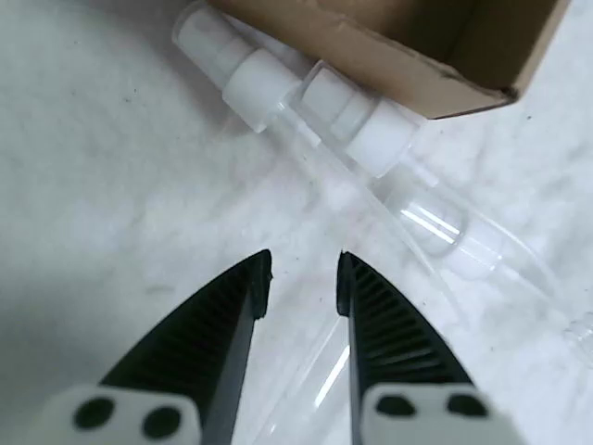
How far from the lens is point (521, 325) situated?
0.621 ft

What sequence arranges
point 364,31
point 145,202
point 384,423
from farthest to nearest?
point 145,202 > point 364,31 > point 384,423

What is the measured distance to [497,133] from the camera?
182 mm

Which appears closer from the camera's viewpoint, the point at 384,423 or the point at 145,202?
the point at 384,423

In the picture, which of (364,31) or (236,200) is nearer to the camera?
(364,31)

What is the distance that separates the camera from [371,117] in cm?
15.5

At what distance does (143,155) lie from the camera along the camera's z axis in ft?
0.525

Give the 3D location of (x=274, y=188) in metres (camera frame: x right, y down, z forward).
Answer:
(-0.013, -0.014, 0.171)

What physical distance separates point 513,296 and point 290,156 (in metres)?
0.117

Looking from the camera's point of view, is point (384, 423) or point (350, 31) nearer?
point (384, 423)

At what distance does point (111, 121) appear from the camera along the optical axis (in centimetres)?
15.7

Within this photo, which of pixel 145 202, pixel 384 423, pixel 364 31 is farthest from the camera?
pixel 145 202

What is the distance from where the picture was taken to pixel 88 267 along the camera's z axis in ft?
0.530

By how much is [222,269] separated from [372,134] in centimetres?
8.1

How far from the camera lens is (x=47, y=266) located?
6.28 inches

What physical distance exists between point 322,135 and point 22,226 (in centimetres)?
11.9

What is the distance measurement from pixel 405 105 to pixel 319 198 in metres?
0.051

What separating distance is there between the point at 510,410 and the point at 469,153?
119 mm

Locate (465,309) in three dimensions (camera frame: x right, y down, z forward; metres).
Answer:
(0.071, 0.038, 0.186)

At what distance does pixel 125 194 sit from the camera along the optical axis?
0.527 ft

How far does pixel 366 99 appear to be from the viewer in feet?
0.514

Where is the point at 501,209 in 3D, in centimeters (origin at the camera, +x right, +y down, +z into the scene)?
(8.6, -0.6, 18.3)

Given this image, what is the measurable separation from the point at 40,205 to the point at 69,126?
1.23 inches
